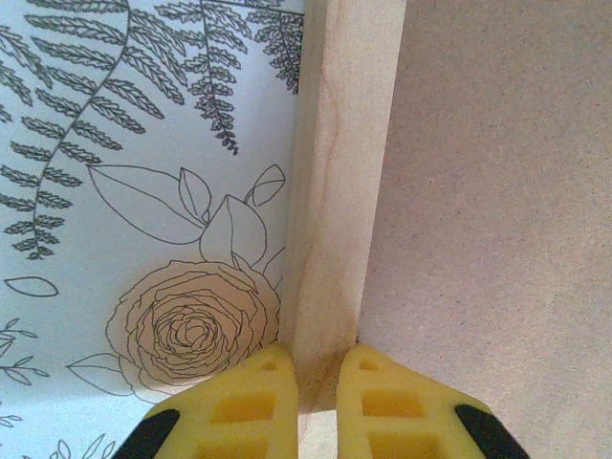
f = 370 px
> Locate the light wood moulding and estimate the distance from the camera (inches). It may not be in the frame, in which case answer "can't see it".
(339, 172), 3.1 inches
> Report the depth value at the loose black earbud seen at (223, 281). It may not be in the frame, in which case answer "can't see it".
can't see it
